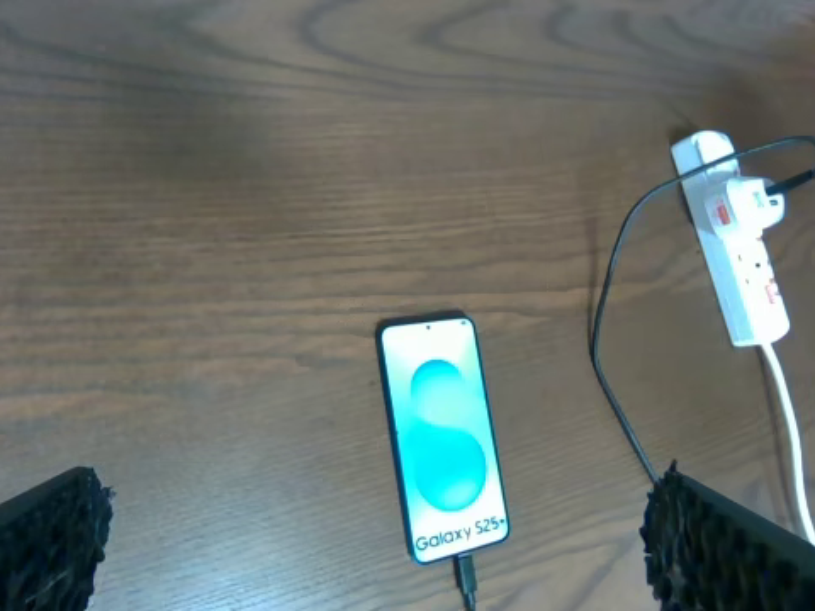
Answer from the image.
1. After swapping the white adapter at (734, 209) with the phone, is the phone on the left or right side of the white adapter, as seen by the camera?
right
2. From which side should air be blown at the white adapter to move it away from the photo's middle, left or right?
left
